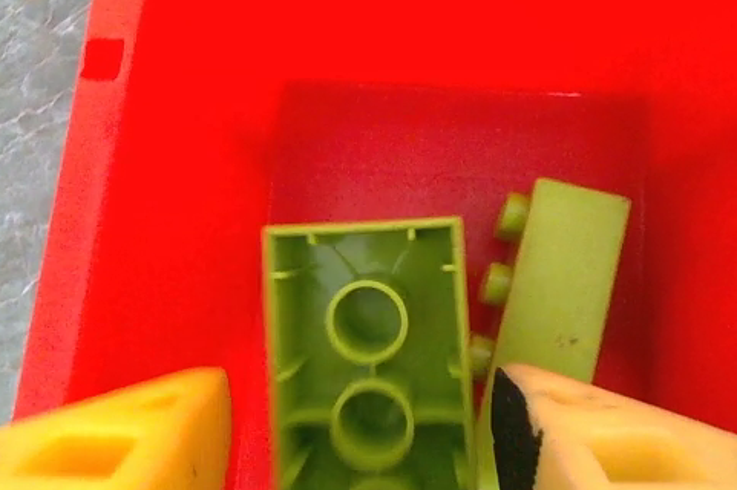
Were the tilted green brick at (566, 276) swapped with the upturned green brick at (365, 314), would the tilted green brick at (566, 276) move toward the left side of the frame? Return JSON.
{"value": "yes"}
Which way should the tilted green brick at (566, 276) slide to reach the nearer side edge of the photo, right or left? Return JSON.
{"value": "right"}
